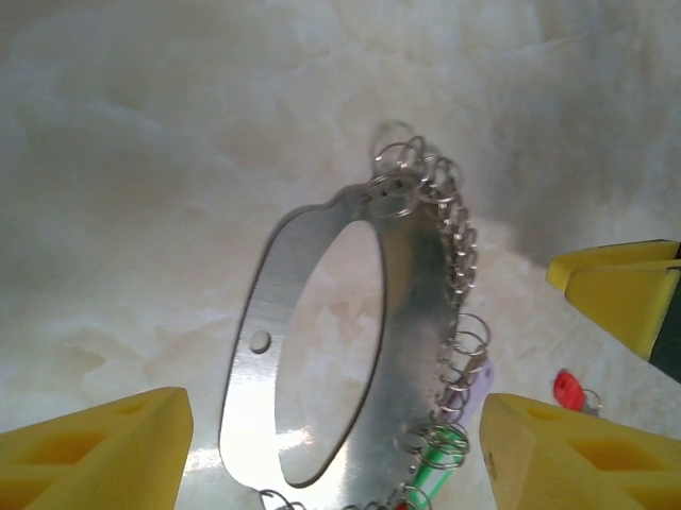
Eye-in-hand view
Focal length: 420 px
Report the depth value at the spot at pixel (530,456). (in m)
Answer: Estimated at 0.07 meters.
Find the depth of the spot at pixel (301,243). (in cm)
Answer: Maybe 17 centimeters.
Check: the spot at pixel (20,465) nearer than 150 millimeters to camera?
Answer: Yes.
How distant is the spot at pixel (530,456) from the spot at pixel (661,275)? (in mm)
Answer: Close to 117 millimeters.
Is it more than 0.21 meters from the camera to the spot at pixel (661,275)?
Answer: No.
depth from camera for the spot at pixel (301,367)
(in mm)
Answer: The depth is 171 millimeters.
